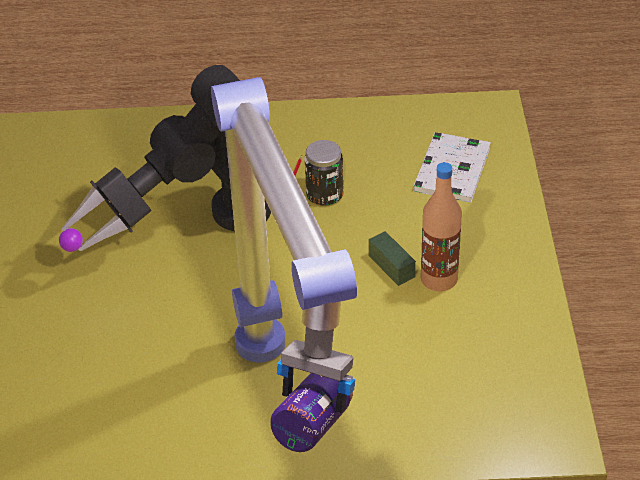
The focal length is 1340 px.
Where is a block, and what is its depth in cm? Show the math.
Pixel: (391, 258)
Opposite edges: (372, 238), (412, 278)
Apparent size = sqrt((412 - 372)^2 + (278 - 238)^2) = 57 px
Real size: about 11.8 cm
Distance from the camera = focal length * real size / apparent size = 1340 * 11.8 / 57 = 277.4 cm
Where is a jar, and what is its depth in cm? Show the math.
Pixel: (307, 413)
Opposite edges: (281, 443), (335, 380)
Apparent size = sqrt((335 - 281)^2 + (443 - 380)^2) = 83 px
Real size: about 13.3 cm
Distance from the camera = focal length * real size / apparent size = 1340 * 13.3 / 83 = 214.7 cm
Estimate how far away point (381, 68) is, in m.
4.524
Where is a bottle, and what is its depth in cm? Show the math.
Pixel: (441, 234)
Opposite edges: (422, 225), (460, 227)
Apparent size = sqrt((460 - 422)^2 + (227 - 225)^2) = 38 px
Real size: about 7.4 cm
Distance from the camera = focal length * real size / apparent size = 1340 * 7.4 / 38 = 260.9 cm
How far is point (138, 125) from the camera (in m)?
3.123
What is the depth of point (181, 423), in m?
2.500
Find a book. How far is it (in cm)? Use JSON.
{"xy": [462, 160], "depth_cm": 297.8}
